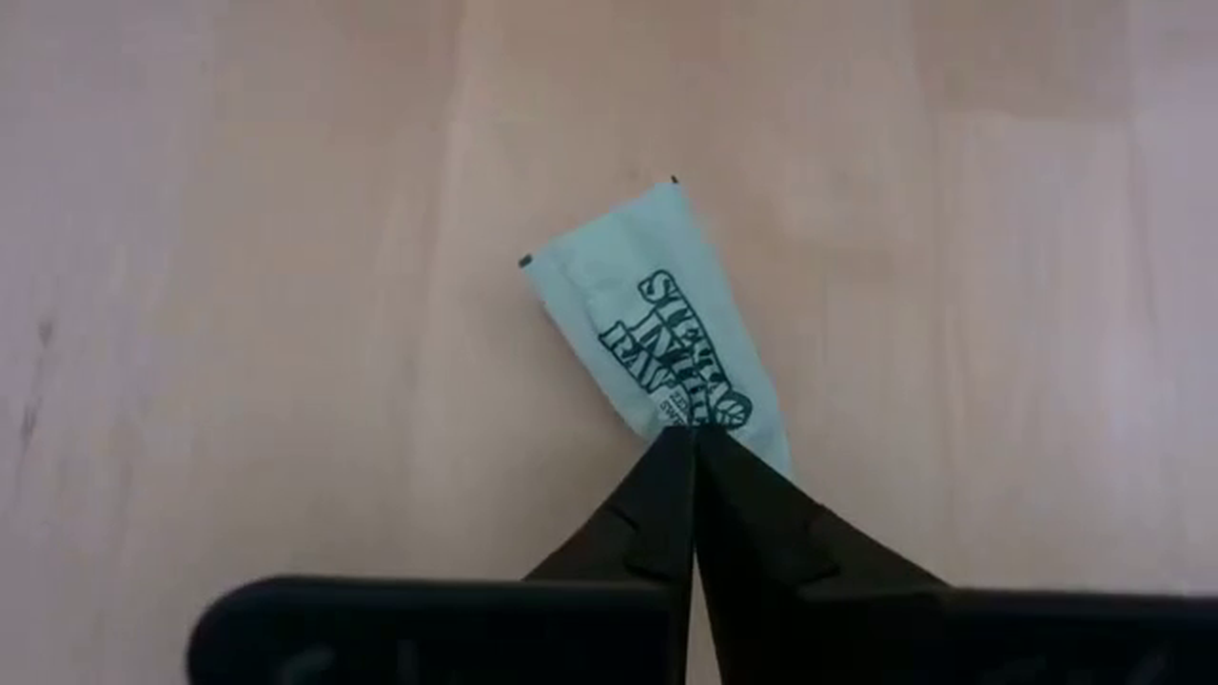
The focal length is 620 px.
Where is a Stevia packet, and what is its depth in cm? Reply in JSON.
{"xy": [655, 343], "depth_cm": 10.0}
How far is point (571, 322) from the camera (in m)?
0.100
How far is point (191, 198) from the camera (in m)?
0.103
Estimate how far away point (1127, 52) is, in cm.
12.1
